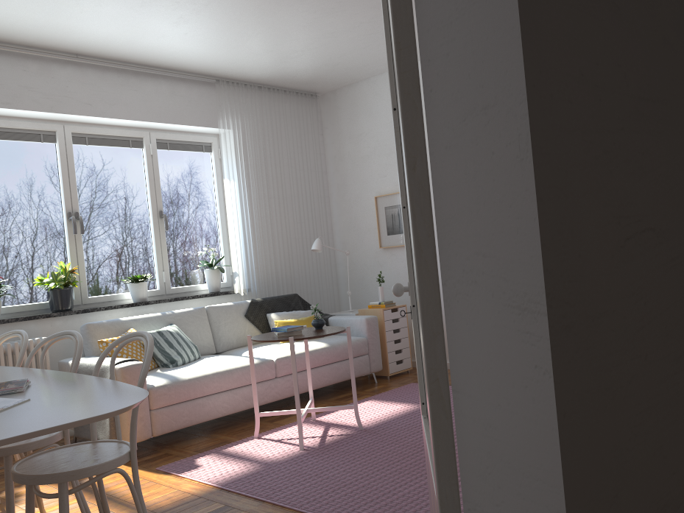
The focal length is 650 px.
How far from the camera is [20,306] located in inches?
194

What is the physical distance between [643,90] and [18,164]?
17.0 ft

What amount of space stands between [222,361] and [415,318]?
3994 millimetres

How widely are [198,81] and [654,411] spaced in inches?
229

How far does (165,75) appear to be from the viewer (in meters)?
5.73

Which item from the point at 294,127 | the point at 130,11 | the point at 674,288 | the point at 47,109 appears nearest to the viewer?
the point at 674,288

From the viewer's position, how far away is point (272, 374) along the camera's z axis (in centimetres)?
487

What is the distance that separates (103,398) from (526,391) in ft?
5.62

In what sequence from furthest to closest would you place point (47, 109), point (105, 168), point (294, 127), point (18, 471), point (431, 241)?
1. point (294, 127)
2. point (105, 168)
3. point (47, 109)
4. point (18, 471)
5. point (431, 241)

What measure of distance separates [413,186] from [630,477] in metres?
0.35

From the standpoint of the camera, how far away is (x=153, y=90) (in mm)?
5633

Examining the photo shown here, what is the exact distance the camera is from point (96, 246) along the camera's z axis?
5.43 m

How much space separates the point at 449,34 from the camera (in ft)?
1.87

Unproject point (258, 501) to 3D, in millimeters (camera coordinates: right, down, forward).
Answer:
(-404, 1182, 3131)

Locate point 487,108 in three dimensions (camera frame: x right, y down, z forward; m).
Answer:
(0.12, -0.12, 0.55)

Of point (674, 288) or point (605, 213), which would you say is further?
point (674, 288)

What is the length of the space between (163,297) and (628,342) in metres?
5.50

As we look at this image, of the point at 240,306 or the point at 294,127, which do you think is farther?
the point at 294,127

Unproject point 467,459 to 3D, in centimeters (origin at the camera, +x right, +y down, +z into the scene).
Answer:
(11, 18, 58)

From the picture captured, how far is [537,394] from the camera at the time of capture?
1.75ft

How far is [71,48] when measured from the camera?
498 centimetres

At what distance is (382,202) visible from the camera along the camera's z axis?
650 cm

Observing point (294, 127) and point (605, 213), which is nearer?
point (605, 213)
